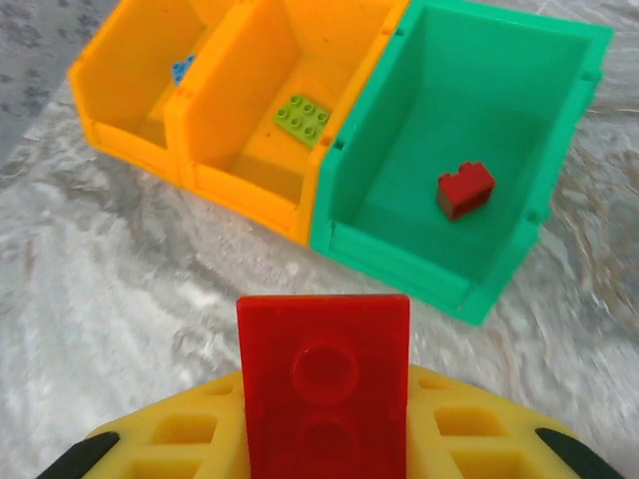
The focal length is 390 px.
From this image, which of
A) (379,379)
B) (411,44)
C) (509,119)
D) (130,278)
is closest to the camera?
(379,379)

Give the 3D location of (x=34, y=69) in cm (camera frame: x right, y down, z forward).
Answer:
(-34.9, -20.8, 47.1)

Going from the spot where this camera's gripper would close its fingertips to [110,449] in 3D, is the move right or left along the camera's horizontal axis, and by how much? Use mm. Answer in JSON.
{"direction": "left", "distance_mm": 33}

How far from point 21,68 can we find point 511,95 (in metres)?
0.535

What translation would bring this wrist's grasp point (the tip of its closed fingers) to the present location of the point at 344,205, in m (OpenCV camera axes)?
(0.015, -0.059, 0.173)

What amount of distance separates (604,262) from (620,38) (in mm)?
182

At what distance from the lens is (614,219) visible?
259 mm

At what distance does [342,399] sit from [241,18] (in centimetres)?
29.9

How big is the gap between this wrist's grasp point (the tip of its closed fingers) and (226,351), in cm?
21.9

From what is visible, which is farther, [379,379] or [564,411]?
[564,411]

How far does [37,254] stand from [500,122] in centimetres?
42.5

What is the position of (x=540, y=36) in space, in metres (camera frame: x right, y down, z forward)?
(0.131, -0.122, 0.230)

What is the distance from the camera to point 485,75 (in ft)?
0.888

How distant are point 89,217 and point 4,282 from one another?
103mm

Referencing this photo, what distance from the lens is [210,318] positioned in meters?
0.306

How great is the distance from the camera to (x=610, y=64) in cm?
29.3

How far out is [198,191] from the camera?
0.304 m

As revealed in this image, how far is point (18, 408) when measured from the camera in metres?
0.321

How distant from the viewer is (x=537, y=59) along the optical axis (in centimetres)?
24.2

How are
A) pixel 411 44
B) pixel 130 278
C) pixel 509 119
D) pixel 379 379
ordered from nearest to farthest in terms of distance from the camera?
1. pixel 379 379
2. pixel 411 44
3. pixel 509 119
4. pixel 130 278

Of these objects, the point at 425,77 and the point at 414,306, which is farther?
the point at 425,77

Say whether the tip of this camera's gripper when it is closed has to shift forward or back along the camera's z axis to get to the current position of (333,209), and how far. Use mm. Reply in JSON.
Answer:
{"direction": "forward", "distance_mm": 159}

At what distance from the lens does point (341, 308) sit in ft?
0.231

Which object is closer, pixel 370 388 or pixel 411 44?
pixel 370 388

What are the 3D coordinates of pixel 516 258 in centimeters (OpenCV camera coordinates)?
(10.0, 1.0, 19.9)

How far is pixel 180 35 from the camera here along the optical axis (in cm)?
38.3

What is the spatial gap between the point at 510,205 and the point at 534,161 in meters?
0.038
